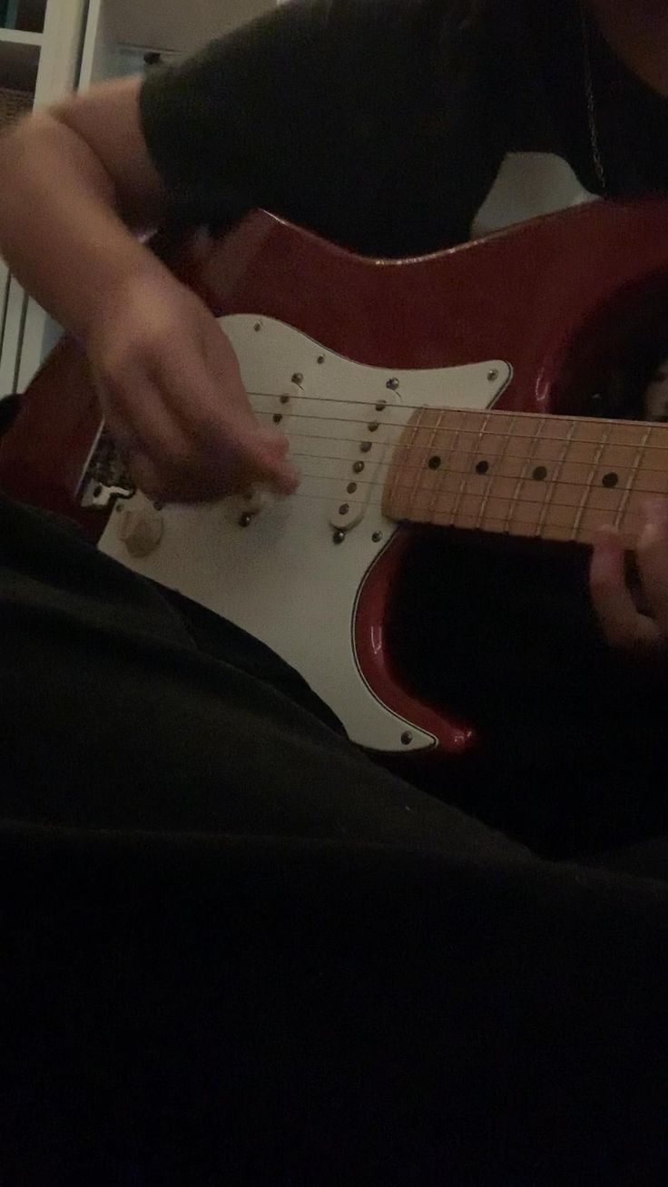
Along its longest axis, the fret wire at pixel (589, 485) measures 50 millimetres.
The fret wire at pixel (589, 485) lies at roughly 599 millimetres from the camera.
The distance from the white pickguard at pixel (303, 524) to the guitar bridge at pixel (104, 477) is 130 millimetres.
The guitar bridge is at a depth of 749 millimetres.
